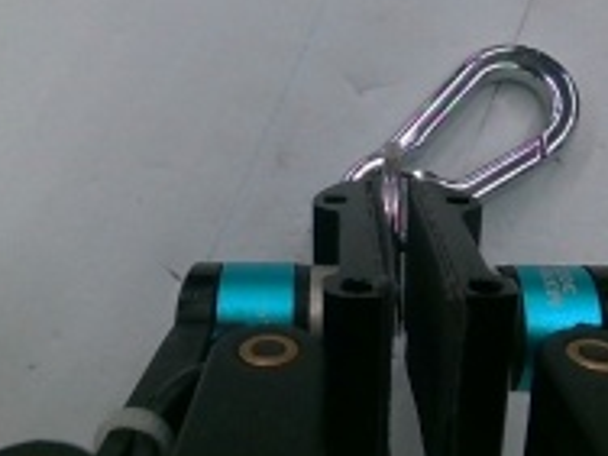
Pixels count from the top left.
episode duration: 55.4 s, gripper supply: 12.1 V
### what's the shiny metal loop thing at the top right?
It's a silver carabiner.

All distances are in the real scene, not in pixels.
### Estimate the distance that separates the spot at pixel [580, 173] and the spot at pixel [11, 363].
10.6cm

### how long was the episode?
55.4 s

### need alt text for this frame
Black robot gripper with teal accents at a shiny metal carabiner over a grey surface.

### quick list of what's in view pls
A black gripper with teal cylindrical parts, a silver carabiner, and a plain grey surface.

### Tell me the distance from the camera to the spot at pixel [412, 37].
13.1cm

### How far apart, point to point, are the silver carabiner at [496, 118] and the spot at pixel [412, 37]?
2.2cm

